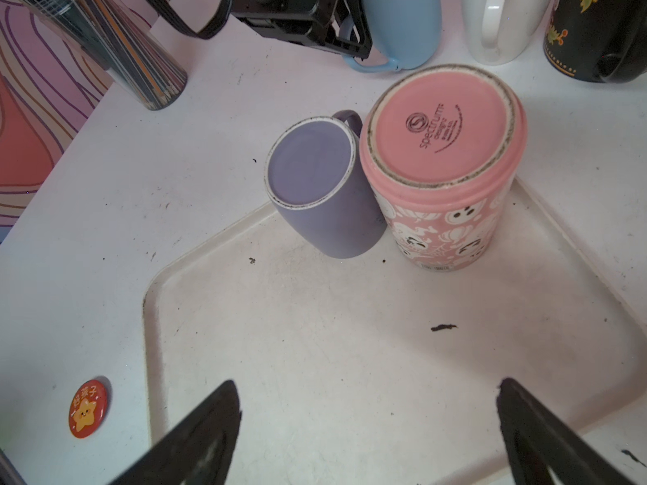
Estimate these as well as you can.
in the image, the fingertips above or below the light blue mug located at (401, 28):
below
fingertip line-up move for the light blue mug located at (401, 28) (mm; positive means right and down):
(40, -135)
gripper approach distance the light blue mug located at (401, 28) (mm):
256
